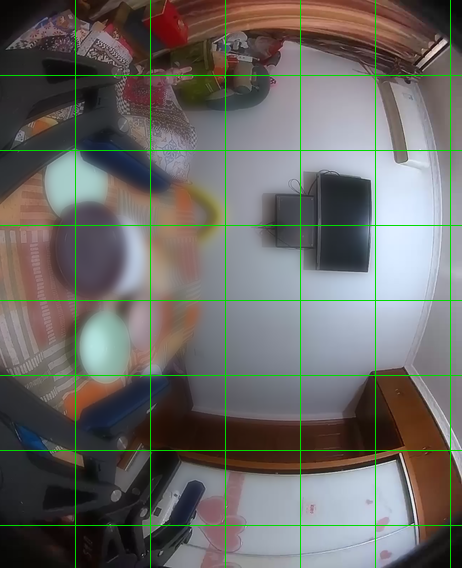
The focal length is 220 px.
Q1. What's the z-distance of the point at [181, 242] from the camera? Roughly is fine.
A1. It's 92 cm away.

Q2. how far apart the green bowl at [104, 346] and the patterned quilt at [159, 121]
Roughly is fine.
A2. I get 84 cm.

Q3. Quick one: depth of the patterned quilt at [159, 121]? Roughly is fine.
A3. About 66 cm.

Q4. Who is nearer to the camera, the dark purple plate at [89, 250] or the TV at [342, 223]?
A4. The dark purple plate is the nearer one.

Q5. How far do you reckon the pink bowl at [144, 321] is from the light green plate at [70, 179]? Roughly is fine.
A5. Roughly 41 cm in a straight line.

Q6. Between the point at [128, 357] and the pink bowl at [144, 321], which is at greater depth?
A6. It would be the pink bowl at [144, 321].

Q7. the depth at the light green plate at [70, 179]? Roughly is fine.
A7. 31 cm, roughly.

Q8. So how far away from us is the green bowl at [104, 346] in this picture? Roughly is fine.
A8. Estimated at 41 cm.

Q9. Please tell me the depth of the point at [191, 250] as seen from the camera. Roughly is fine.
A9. Roughly 97 cm.

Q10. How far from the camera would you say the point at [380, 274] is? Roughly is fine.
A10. Roughly 154 cm from the viewpoint.

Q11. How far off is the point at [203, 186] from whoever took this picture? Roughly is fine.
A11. Approximately 159 cm.

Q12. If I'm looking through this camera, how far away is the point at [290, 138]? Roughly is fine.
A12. About 136 cm from the camera.

